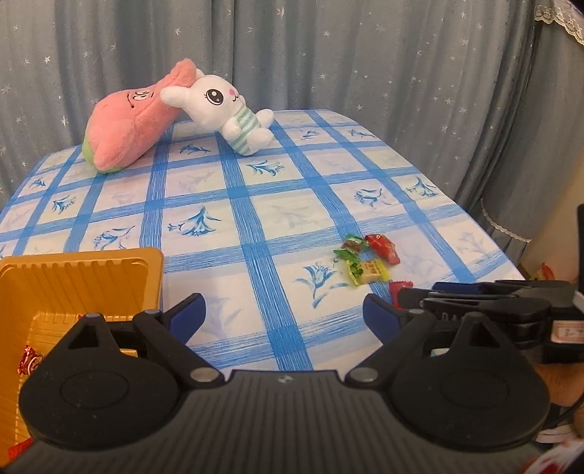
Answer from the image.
[request] Could you work out the distance between the orange tray at (82, 275) and the spot at (234, 225)?
[reply] approximately 185 mm
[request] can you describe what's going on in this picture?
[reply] a black gripper reaches over a table with a checked, leafy-patterned cloth, where a few small wrapped items are scattered near its right side. two soft toys lie at the far end, and an open container with a few things in it sits at the left. grey curtains hang in the background.
[request] depth of the orange tray at (82, 275)
[reply] approximately 193 mm
[request] What's the range from the camera to the spot at (134, 218)?
[reply] approximately 324 mm
[request] What's the depth of the spot at (225, 215) in this frame?
[reply] approximately 337 mm
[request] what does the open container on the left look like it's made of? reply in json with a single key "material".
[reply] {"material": "plastic"}
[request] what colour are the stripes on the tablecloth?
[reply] blue
